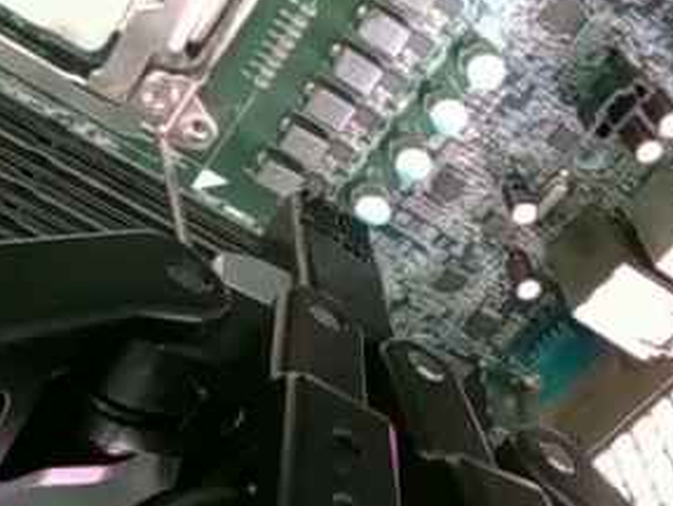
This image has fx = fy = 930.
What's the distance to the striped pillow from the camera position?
not in frame
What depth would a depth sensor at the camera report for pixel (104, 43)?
200 millimeters
